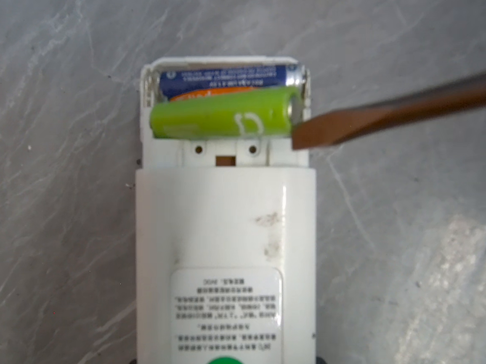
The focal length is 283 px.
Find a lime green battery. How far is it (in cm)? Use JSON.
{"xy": [223, 117], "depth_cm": 8.0}
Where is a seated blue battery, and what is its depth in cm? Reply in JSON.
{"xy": [223, 79], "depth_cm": 8.5}
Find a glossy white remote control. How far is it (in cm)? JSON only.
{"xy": [225, 228], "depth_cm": 8.0}
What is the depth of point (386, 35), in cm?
8.8
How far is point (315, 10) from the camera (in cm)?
9.3
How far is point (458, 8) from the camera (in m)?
0.083
